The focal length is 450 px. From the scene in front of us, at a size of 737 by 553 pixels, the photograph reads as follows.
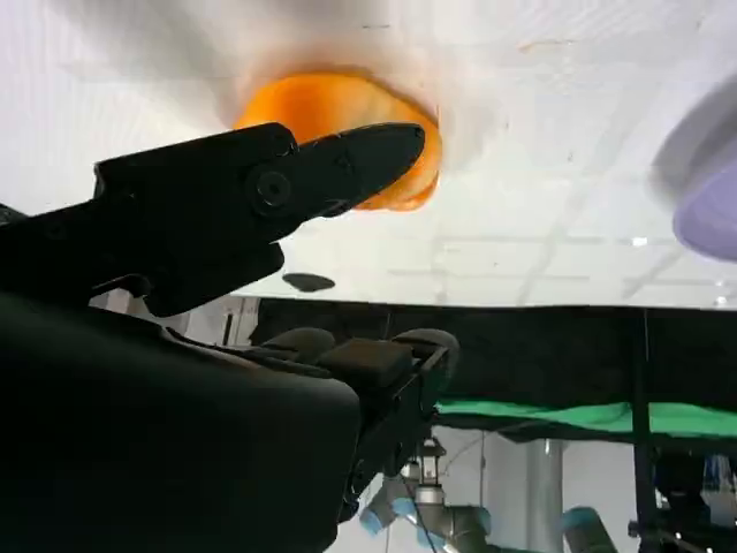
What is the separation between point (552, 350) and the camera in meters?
0.809

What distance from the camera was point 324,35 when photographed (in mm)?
172

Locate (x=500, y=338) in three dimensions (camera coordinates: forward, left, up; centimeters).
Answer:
(83.7, -24.4, -10.6)

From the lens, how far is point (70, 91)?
0.220 metres

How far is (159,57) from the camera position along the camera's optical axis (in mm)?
192

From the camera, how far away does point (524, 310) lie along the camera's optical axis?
844 millimetres

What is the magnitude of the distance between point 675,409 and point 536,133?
73.0 cm

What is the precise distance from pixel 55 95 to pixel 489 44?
21.0cm

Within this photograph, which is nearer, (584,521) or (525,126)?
(525,126)

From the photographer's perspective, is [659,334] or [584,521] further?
[584,521]

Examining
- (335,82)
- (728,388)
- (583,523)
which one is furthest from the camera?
(583,523)

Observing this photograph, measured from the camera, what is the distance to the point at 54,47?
193 mm

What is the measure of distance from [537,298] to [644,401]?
0.392 metres

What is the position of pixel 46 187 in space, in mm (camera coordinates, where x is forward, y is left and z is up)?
(329, 237, 69)

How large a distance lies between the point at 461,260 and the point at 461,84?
8.86 inches

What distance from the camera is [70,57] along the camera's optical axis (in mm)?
197

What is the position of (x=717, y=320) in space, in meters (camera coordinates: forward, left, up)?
(0.734, -0.574, -0.066)

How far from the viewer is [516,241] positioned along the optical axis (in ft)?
1.143

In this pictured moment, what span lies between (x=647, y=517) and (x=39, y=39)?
0.886m

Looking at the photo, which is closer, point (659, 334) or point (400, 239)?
point (400, 239)

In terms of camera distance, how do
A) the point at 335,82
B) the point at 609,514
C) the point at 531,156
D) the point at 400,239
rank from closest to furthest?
1. the point at 335,82
2. the point at 531,156
3. the point at 400,239
4. the point at 609,514

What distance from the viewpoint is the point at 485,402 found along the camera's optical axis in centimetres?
81.3

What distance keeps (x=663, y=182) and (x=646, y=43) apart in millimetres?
111
